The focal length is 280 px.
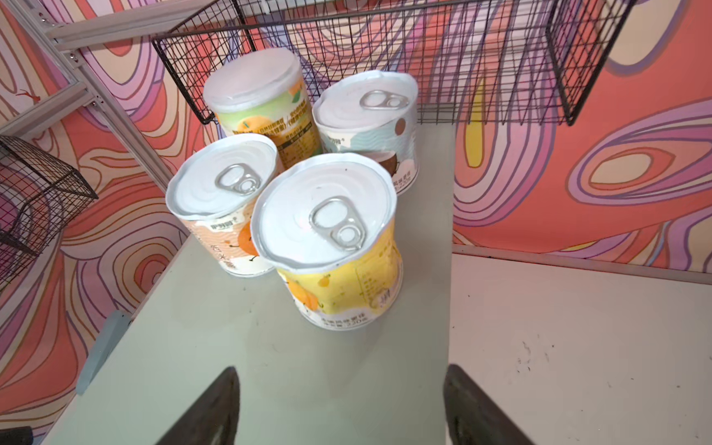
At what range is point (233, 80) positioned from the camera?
19.6 cm

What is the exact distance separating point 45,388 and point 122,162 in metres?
0.476

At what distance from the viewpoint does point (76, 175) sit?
41.5cm

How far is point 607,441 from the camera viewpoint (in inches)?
15.09

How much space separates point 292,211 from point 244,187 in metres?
0.043

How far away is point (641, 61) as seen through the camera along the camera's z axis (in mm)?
343

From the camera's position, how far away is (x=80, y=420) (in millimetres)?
150

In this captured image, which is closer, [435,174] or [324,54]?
[435,174]

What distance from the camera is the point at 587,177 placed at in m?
0.454

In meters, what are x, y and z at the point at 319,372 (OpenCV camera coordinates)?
(-0.021, 0.076, 0.148)

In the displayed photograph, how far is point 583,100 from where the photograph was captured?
8.08 inches

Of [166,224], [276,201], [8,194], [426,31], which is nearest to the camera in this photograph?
[276,201]

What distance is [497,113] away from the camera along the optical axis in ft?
1.385

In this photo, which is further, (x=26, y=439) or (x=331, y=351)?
(x=26, y=439)

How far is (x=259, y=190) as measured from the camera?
15.8 cm

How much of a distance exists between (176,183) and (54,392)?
73.0 centimetres

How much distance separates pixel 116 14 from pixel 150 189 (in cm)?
39.2

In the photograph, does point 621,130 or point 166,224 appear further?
point 166,224

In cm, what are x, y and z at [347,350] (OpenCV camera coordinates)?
(-0.6, 6.7, 15.4)

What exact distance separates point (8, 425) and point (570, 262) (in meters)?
1.105

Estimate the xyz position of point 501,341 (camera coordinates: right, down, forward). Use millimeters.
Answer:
(237, 184, 474)

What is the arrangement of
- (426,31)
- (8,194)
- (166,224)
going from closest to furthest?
(426,31) → (8,194) → (166,224)

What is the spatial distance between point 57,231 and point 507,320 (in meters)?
0.873
